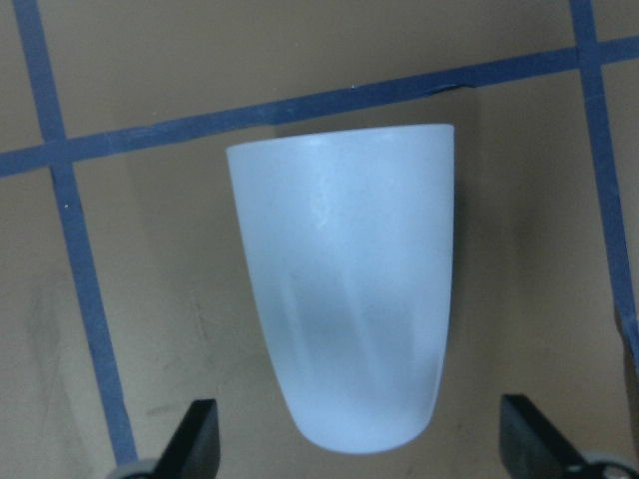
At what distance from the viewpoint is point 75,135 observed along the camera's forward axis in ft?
0.64

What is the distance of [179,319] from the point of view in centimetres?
20.4

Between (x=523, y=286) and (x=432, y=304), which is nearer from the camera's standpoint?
(x=432, y=304)

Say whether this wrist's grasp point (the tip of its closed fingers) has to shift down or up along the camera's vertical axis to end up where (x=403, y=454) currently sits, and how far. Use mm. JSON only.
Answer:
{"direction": "down", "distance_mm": 41}

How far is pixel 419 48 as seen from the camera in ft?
0.66

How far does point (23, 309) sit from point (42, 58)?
107mm

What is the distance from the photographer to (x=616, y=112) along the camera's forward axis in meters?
0.21

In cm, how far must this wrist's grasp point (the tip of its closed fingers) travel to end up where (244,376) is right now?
6.6

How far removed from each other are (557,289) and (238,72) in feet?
0.56

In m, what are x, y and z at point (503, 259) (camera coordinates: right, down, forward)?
(0.082, 0.008, 0.209)

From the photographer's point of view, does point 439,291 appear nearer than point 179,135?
Yes

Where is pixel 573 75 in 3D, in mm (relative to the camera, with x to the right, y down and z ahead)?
(112, -73, 204)

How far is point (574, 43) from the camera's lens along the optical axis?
0.667 feet

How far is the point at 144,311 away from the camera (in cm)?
20.3

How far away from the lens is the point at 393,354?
0.464ft

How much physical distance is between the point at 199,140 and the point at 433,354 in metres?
0.13

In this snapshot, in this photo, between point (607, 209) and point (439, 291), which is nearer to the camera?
point (439, 291)

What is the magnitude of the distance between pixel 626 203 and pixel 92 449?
0.869ft

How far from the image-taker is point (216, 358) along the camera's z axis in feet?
0.68

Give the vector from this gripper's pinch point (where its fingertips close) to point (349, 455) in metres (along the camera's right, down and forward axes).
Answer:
(0.001, 0.041, 0.052)

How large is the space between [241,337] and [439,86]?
0.14 meters

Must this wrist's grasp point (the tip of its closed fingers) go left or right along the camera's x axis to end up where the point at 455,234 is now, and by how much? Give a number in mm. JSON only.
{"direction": "right", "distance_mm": 48}

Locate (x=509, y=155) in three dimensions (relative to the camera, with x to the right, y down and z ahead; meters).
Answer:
(0.084, -0.038, 0.206)

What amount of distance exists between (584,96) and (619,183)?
42 millimetres

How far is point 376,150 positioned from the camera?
0.13 metres
